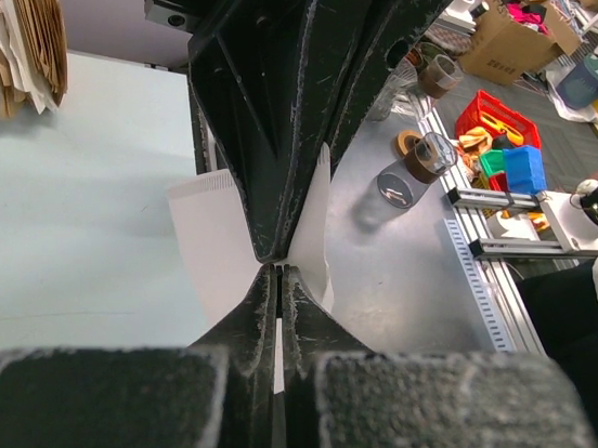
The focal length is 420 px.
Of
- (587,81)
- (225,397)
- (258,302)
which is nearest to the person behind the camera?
(225,397)

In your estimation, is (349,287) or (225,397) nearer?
(225,397)

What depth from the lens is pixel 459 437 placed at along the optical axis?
0.101ft

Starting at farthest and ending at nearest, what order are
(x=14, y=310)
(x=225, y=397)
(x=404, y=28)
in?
(x=14, y=310), (x=404, y=28), (x=225, y=397)

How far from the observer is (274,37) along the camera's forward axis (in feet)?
0.453

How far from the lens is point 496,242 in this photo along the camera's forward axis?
837mm

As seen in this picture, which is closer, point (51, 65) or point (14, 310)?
point (14, 310)

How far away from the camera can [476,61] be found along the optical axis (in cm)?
314.0

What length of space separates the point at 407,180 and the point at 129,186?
0.475 meters

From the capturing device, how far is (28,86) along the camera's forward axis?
1.683 feet

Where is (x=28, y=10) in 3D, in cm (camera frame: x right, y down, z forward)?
(-33.5, -26.5, 50.9)

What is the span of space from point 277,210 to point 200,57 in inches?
2.62

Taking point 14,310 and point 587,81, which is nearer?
point 14,310

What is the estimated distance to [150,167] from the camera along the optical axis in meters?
0.618

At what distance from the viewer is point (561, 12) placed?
327.1 centimetres

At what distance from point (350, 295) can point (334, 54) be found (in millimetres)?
556

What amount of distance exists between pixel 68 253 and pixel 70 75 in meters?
0.306

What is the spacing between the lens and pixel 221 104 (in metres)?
0.162

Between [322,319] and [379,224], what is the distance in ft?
2.229

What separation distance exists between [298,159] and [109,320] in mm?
438

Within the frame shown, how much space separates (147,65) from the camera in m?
0.750

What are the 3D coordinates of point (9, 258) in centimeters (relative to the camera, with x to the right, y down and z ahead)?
(-33.4, 3.9, 47.3)

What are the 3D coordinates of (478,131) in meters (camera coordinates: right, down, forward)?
(0.976, -0.505, 2.328)
